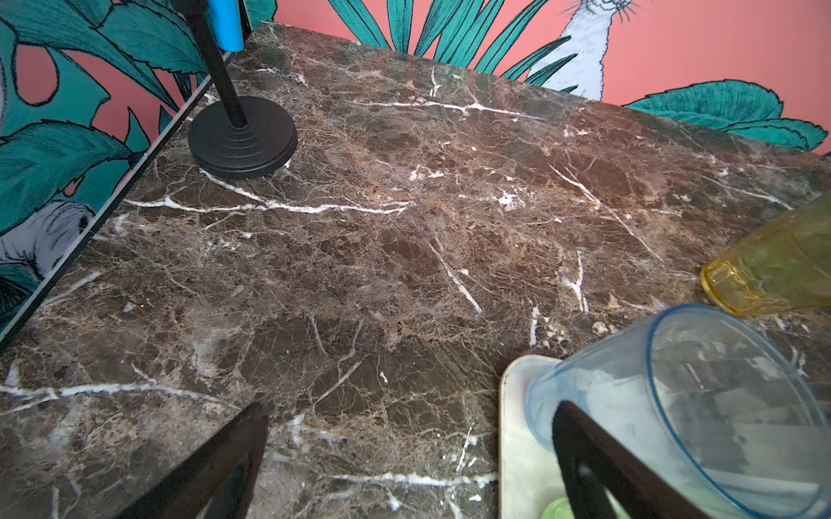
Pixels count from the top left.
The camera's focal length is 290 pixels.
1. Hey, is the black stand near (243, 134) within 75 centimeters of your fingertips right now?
Yes
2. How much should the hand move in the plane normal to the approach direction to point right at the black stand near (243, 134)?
Left by 17.6 centimeters; up by 5.0 centimeters
